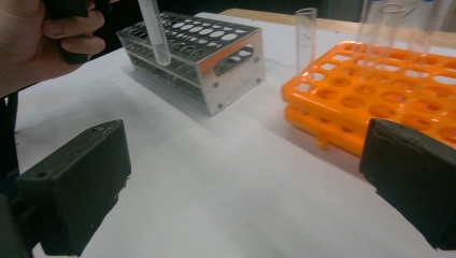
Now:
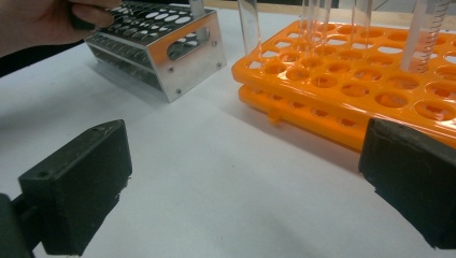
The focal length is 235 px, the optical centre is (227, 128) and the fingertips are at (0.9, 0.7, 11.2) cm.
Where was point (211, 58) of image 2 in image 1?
[252, 73]
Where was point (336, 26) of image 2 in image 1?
[386, 50]
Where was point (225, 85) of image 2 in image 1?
[267, 102]
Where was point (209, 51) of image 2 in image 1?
[250, 66]
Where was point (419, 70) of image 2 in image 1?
out of view
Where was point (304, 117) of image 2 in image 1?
[354, 142]
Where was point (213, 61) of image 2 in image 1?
[253, 77]
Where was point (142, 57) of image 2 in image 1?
[185, 70]
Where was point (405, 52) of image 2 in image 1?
out of view
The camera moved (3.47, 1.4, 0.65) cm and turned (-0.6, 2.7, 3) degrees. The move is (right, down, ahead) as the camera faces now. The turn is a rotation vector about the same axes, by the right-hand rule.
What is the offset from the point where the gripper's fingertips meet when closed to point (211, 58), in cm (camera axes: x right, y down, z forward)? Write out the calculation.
Same point in image 1: (252, 73)
Lens distortion: small
Corrected for the turn = (252, 73) rotated by (0.6, -2.7, -3) degrees = (238, 70)
Parallax in x = 238 - 211 = 27 px
Pixels from centre = 238 - 227 = 11 px
Depth = (focal length × move right - pixels from centre × move ahead) / parallax = (235 × 3.47 - 11 × 0.65) / 27 = (815.45 - 7.15) / 27 = 808.3 / 27 = 29.9 cm
Right of the camera = (x - centre x) × depth / focal length = (211 - 227) × 29.9 / 235 = -2.0 cm
Down from the camera = (y - centre y) × depth / focal length = (58 - 128) × 29.9 / 235 = -8.9 cm
Offset = (right, down, depth) - fingertips = (-2.0, -8.9, 29.9) - (0.9, 0.7, 11.2) = (-2.9, -9.6, 18.7) cm
Between the fingers? no
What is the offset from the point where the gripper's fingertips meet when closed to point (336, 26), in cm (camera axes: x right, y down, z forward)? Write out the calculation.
Same point in image 1: (386, 50)
Lens distortion: small
Corrected for the turn = (386, 50) rotated by (0.6, -2.7, -3) degrees = (367, 42)
Parallax in x = 367 - 336 = 31 px
Pixels from centre = 367 - 227 = 140 px
Depth = (focal length × move right - pixels from centre × move ahead) / parallax = (235 × 3.47 - 140 × 0.65) / 31 = (815.45 - 91) / 31 = 724.45 / 31 = 23.4 cm
Right of the camera ≈ 10.9 cm
Down from the camera ≈ -10.3 cm
Offset = (right, down, depth) - fingertips = (10.9, -10.3, 23.4) - (0.9, 0.7, 11.2) = (10.0, -11.0, 12.2) cm
Between the fingers? no
